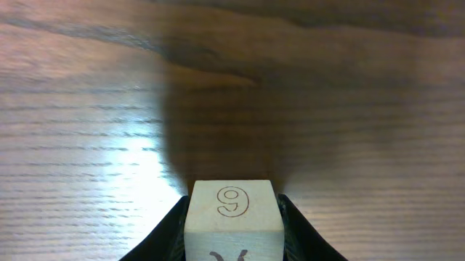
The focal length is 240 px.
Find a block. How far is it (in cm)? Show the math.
Location: (233, 227)
Edges: (186, 220), (281, 220)
Span in pixels = 281 - 186 = 95 px
True span ≈ 3.0 cm
Distance = focal length * true span / span in pixels = 240 * 3.0 / 95 = 7.6 cm
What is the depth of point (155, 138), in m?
0.09
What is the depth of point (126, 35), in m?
0.08
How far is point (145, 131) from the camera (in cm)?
9.0
